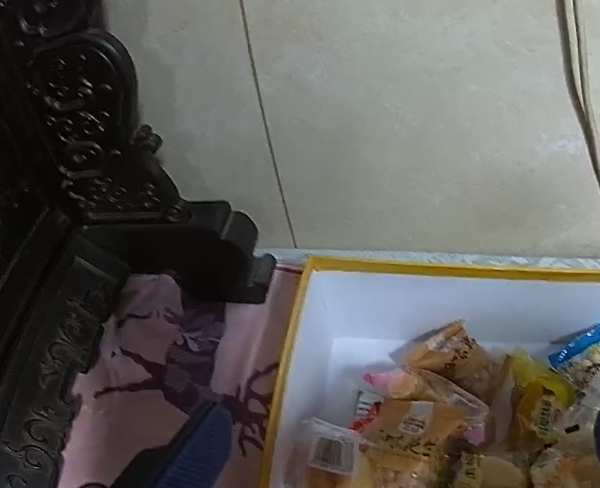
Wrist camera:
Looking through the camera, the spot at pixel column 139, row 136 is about 346 millimetres away.
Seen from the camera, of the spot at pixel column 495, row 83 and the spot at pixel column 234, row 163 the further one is the spot at pixel column 234, row 163.
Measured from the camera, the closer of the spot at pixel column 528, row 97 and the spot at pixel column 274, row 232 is the spot at pixel column 528, row 97.
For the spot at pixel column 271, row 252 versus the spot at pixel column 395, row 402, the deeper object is the spot at pixel column 271, row 252.
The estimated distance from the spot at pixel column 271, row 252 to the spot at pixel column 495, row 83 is 310 millimetres.
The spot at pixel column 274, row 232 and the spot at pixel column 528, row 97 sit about 307 millimetres from each other.
